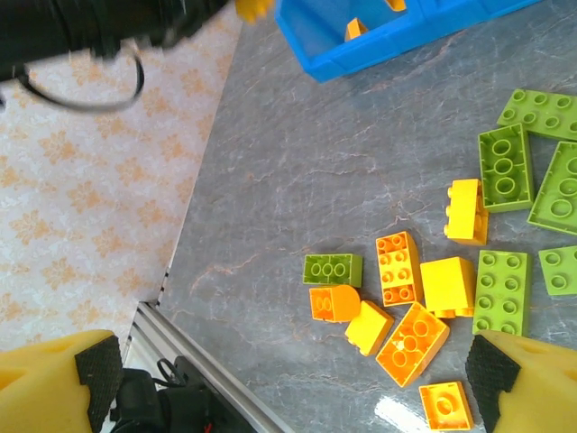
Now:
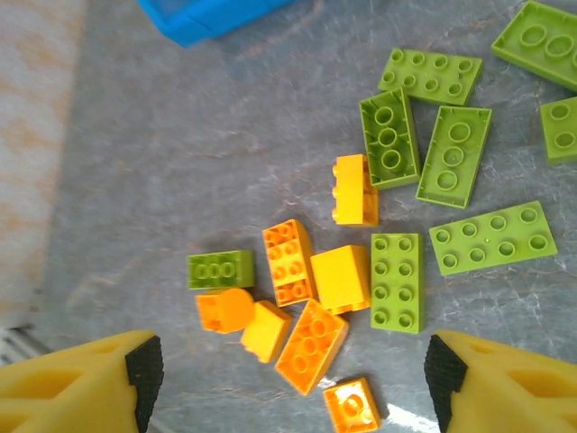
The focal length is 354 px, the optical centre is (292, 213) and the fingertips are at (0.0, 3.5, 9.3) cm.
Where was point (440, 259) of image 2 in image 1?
[548, 279]
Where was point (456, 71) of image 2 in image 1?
out of view
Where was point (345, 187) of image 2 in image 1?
[458, 206]
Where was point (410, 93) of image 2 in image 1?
[529, 128]
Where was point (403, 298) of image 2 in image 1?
[507, 309]
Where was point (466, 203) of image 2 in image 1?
out of view
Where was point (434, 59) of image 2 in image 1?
[556, 99]
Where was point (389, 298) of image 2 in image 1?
[493, 308]
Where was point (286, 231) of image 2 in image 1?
[398, 241]
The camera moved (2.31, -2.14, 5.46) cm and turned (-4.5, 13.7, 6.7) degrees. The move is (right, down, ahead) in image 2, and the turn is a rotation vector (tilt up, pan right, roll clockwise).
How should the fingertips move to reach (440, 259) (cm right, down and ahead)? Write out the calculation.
In image 1: (548, 279)
Lens distortion: small
Corrected for the turn = (548, 279) rotated by (4.5, -13.7, -6.7) degrees = (438, 222)
Shift in y = 222 - 259 = -37 px
Pixels from centre = 222 - 213 = 9 px
Depth = (focal length * move down - pixels from centre * move ahead) / shift = (354 * (-2.14) - 9 * 5.46) / (-37) = (-757.56 - 49.14) / (-37) = -806.7 / (-37) = 21.8 cm
Right of the camera = (x - centre x) * depth / focal length = (440 - 292) * 21.8 / 354 = 9.1 cm
Down from the camera = (y - centre y) * depth / focal length = (259 - 213) * 21.8 / 354 = 2.8 cm
Offset = (right, down, depth) - fingertips = (9.1, 2.8, 21.8) - (0.0, 3.5, 9.3) = (9.1, -0.7, 12.5) cm
If I closed now, would that point be between the fingertips? no
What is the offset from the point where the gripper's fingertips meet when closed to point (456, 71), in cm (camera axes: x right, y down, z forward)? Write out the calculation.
In image 1: out of view, so can't triangulate
Depth ~ 23.3 cm
Right of the camera ~ 11.0 cm
Down from the camera ~ -9.4 cm
Offset = (right, down, depth) - fingertips = (11.0, -9.4, 23.3) - (0.0, 3.5, 9.3) = (11.0, -12.9, 14.0) cm
If I closed now, would that point be between the fingertips? no
